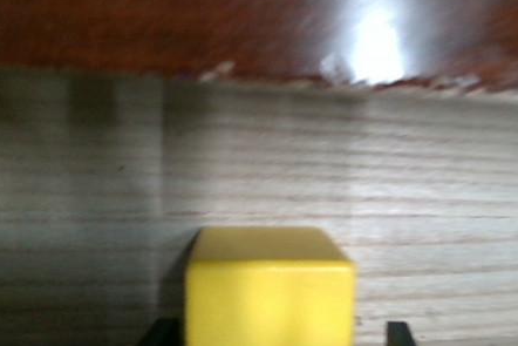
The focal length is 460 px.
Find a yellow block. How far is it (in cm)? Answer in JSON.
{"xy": [270, 291], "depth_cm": 12.5}
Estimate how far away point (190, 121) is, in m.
0.171
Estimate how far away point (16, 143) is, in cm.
16.0
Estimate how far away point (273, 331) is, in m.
0.126
